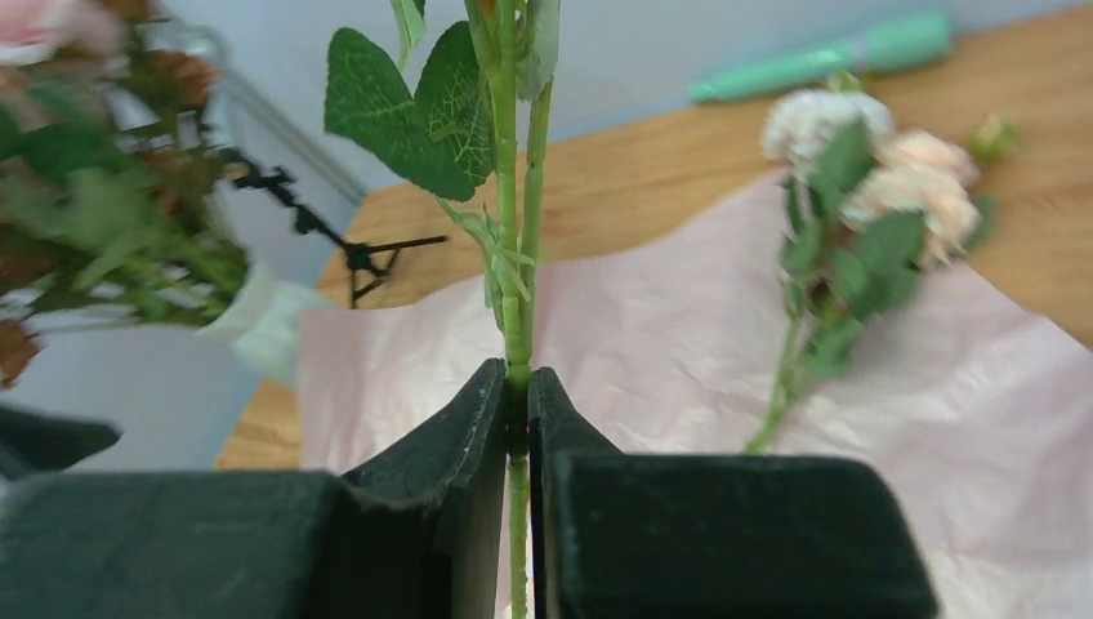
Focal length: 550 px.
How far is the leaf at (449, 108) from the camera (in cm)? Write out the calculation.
Actual size ~ 1.2 cm
Opposite edges: (424, 114), (481, 101)
Apparent size = sqrt((481 - 424)**2 + (114 - 101)**2) = 58 px
Depth = focal length * actual size / apparent size = 550 * 1.2 / 58 = 11.4 cm
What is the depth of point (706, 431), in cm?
40.2
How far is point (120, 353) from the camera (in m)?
0.73
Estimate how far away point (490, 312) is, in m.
0.45
